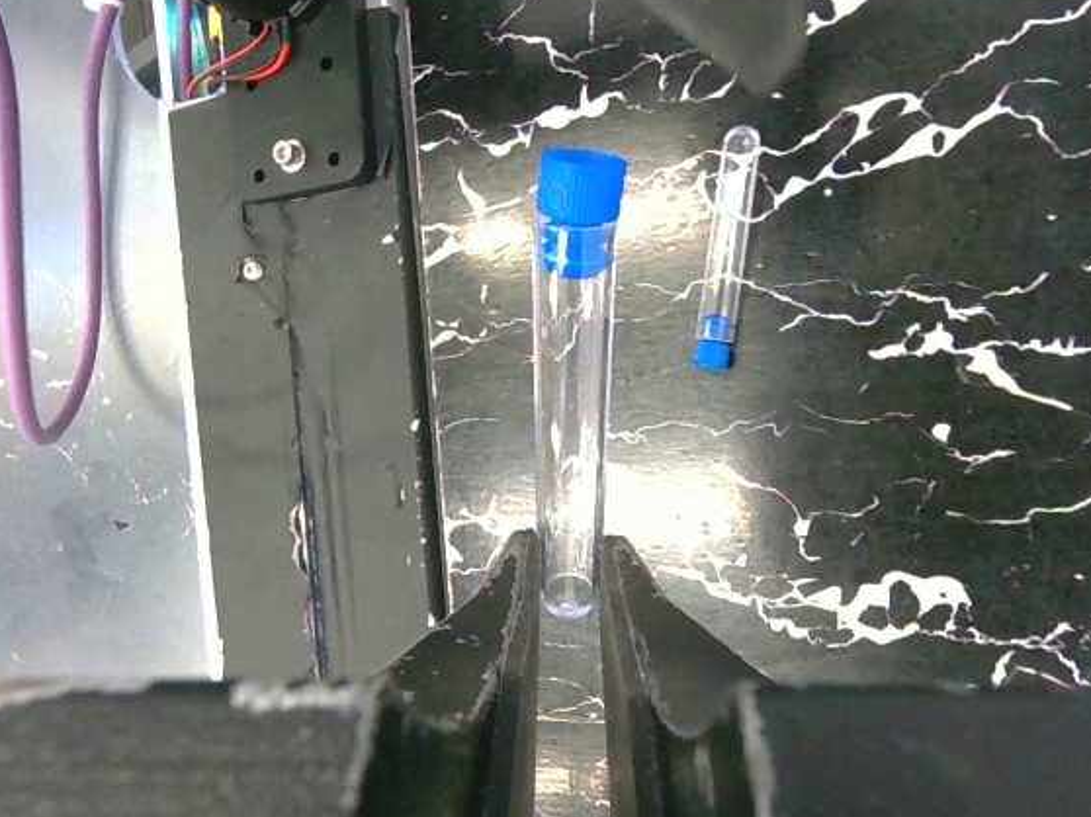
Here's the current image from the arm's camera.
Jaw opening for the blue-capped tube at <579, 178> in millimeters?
roughly 12 mm
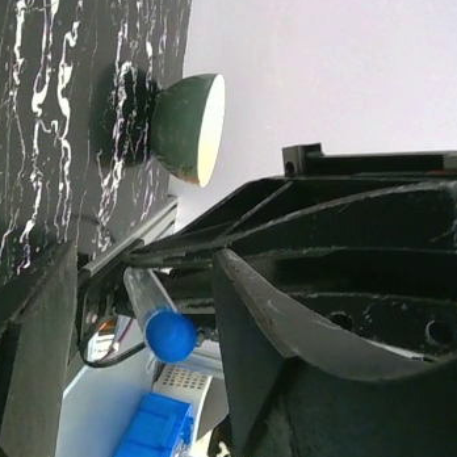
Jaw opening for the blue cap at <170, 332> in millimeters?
roughly 14 mm
